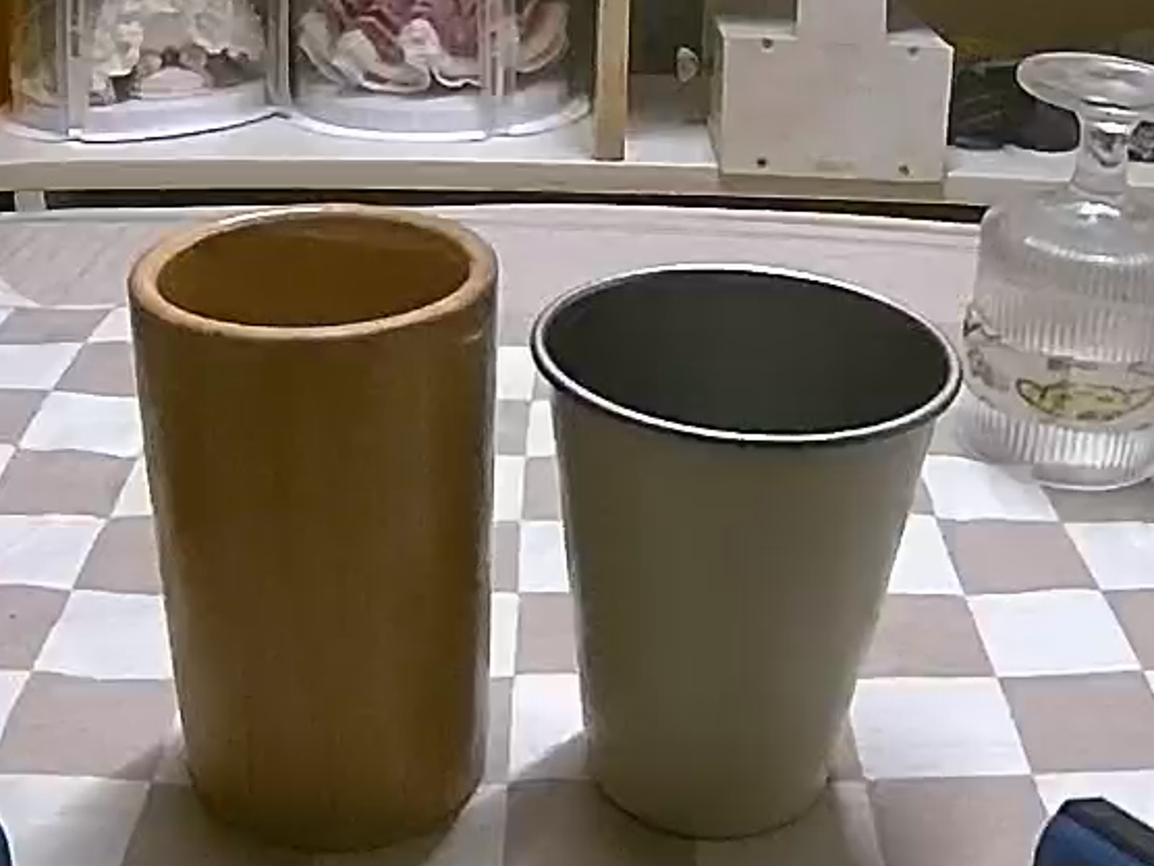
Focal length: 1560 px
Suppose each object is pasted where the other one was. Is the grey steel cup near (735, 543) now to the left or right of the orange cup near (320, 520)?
left
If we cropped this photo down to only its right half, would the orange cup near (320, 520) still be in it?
no
